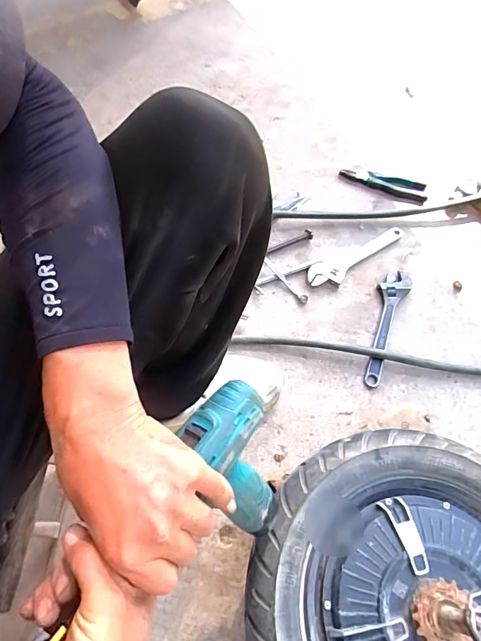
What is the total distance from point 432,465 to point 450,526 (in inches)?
2.57

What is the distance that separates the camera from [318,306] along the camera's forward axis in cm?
77.3

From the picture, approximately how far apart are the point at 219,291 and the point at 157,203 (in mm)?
120

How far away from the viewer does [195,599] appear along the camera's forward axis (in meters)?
0.571

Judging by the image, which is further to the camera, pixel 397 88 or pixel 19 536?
pixel 397 88

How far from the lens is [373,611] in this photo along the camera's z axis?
16.37 inches

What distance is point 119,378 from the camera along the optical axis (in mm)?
276

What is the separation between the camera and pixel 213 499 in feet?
0.984

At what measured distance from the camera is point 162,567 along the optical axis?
0.271 m

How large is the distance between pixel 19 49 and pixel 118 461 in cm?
25.4

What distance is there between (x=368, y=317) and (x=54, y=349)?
62.8 cm

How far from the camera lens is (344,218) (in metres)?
0.868

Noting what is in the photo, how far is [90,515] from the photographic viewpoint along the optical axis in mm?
256

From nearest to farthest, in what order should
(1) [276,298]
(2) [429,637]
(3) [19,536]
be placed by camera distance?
1. (2) [429,637]
2. (3) [19,536]
3. (1) [276,298]

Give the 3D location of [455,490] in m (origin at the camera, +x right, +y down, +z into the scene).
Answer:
(0.257, 0.203, 0.488)

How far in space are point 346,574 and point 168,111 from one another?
0.474 m

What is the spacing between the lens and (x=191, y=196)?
0.299 meters

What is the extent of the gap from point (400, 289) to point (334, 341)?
0.583 ft

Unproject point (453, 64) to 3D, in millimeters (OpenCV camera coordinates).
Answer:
(539, -648, 1037)

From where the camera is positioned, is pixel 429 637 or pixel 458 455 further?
pixel 458 455

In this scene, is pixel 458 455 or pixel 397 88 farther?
pixel 397 88

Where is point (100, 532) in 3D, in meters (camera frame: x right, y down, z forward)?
(-0.087, 0.131, 0.254)

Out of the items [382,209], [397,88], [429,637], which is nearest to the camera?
[429,637]
